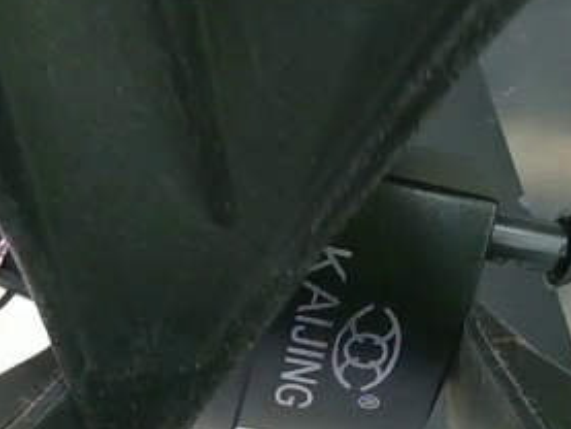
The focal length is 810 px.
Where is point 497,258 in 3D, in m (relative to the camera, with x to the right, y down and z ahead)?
(0.033, 0.007, 0.125)

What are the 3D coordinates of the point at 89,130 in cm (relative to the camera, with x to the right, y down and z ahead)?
(-1.9, -0.8, 8.0)

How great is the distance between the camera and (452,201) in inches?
4.55

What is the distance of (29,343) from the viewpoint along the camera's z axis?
39.2cm

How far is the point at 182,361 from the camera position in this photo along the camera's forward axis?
0.09m

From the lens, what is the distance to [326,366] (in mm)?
126

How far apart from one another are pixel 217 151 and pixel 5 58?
21 mm

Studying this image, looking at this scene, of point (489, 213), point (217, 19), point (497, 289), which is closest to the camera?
point (217, 19)

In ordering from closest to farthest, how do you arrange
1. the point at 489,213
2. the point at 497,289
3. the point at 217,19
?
the point at 217,19
the point at 489,213
the point at 497,289

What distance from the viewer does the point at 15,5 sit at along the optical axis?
74 mm

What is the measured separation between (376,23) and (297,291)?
0.06 meters

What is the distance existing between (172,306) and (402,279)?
1.69 inches

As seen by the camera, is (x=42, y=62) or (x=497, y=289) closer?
(x=42, y=62)

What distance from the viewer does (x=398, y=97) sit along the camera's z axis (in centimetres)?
7.7

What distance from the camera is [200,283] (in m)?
0.09

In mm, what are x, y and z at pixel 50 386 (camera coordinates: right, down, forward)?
(-29, 21, 101)

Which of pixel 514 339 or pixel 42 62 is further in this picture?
pixel 514 339

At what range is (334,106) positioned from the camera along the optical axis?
0.08 meters

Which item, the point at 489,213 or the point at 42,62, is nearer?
the point at 42,62

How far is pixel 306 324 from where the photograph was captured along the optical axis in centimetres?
12.3

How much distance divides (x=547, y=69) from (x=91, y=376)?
1.461ft

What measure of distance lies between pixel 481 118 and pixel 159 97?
41.2cm

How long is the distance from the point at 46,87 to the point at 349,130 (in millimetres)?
29
